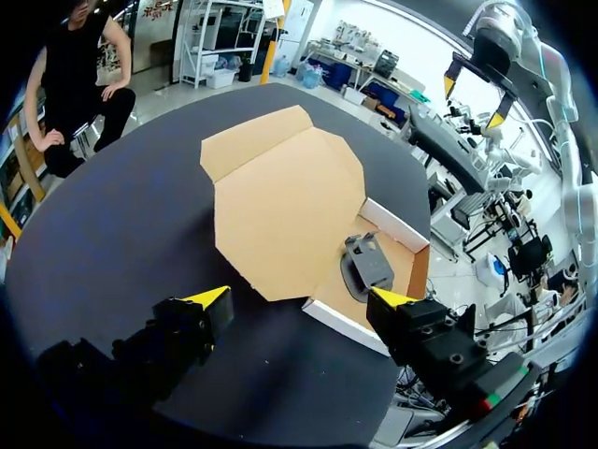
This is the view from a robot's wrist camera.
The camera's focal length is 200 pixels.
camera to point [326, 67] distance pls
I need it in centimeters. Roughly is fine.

approximately 341 cm

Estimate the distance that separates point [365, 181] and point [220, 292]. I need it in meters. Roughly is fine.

approximately 0.38 m

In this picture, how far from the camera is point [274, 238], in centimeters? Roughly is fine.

approximately 17 cm

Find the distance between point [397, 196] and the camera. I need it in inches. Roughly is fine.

approximately 16 in

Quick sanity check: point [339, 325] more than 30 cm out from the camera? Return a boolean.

false

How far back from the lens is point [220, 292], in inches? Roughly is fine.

approximately 4 in

